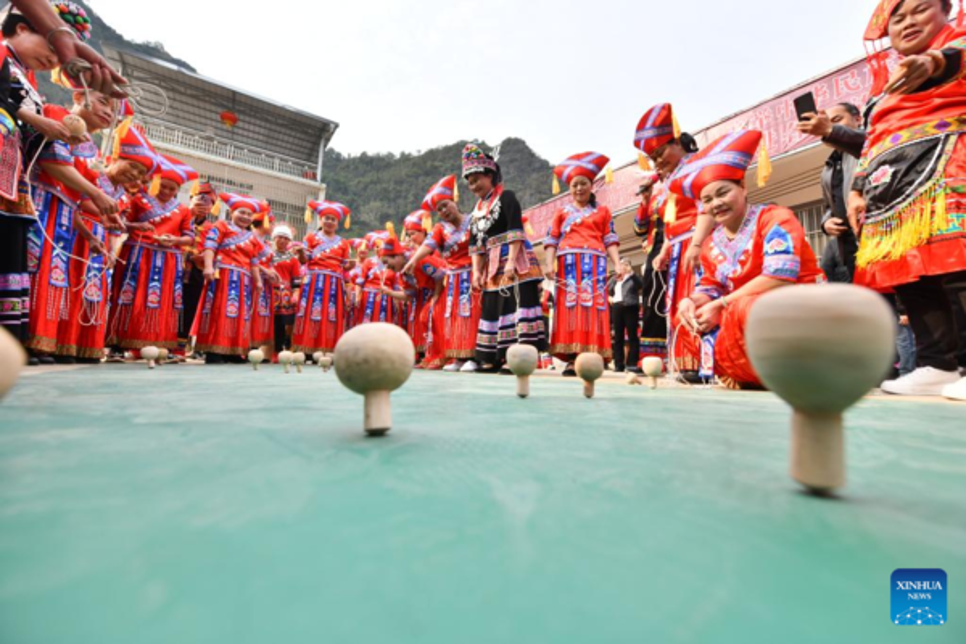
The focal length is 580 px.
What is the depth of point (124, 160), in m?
3.44
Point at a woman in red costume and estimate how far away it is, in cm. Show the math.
Location: (673, 219)
Edges: (660, 103), (689, 371)
Apparent size = √((689 − 660)² + (371 − 103)²) = 270 px
True size ≈ 143.7 cm
Distance from the camera = focal length × true size ÷ apparent size = 580 × 143.7 ÷ 270 = 308.7 cm
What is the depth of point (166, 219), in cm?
405.9
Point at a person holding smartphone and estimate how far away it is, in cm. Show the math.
Location: (838, 171)
Edges: (833, 107), (849, 280)
Apparent size = √((849 − 833)² + (280 − 107)²) = 174 px
True size ≈ 90.4 cm
Distance from the camera = focal length × true size ÷ apparent size = 580 × 90.4 ÷ 174 = 301.3 cm
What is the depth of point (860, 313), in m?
0.85
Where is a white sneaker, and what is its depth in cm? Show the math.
Location: (921, 382)
Edges: (883, 388), (958, 377)
Apparent size = √((958 − 883)² + (388 − 377)²) = 76 px
True size ≈ 28.9 cm
Distance from the camera = focal length × true size ÷ apparent size = 580 × 28.9 ÷ 76 = 220.6 cm
